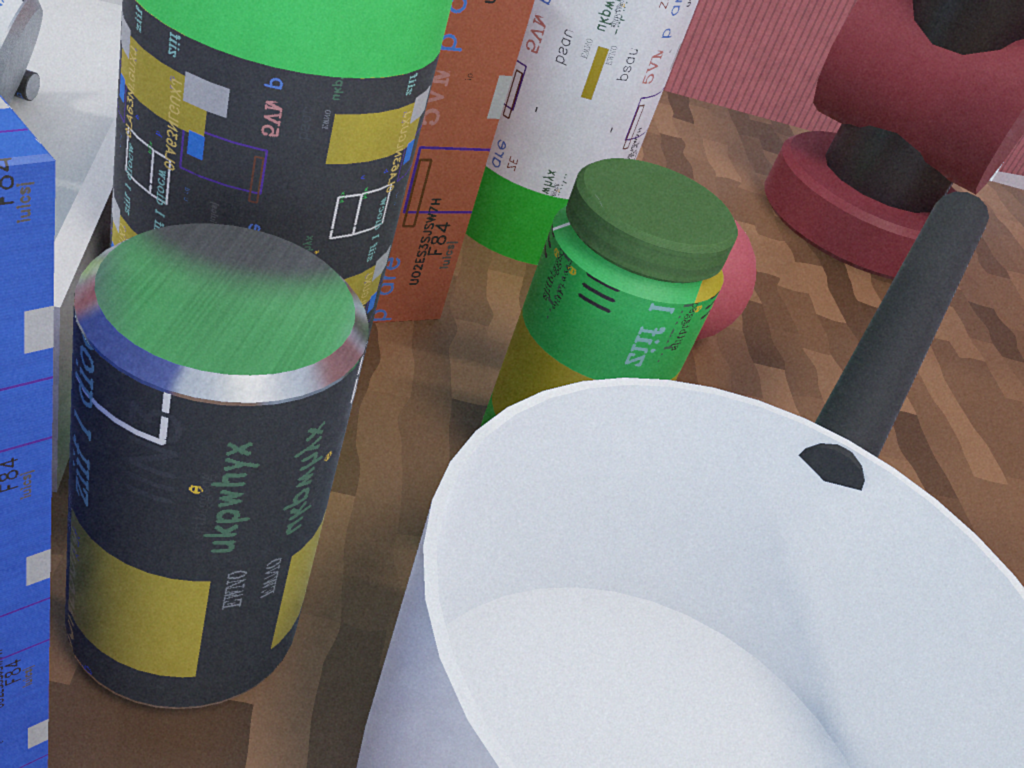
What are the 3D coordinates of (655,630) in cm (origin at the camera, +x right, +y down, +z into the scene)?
(4.9, 8.5, 35.4)

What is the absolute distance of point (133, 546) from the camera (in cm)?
24.4

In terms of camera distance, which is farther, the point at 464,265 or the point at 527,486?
the point at 464,265

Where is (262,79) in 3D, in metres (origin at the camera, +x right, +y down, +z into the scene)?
(-0.063, -0.077, 0.260)

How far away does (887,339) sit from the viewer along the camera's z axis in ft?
1.14

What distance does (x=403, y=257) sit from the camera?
0.43 meters

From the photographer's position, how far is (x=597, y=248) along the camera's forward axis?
0.33 meters

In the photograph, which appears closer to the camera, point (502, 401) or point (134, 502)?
point (134, 502)

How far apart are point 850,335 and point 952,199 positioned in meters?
0.15

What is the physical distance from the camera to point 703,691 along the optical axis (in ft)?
1.11

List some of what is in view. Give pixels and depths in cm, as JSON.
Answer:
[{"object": "can", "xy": [201, 455], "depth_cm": 22.4}]

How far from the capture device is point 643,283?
0.33 meters

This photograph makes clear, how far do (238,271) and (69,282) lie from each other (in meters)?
0.08

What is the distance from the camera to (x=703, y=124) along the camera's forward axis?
2.443 feet

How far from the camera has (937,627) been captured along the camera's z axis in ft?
0.99

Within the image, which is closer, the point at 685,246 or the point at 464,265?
the point at 685,246

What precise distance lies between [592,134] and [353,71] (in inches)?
9.25
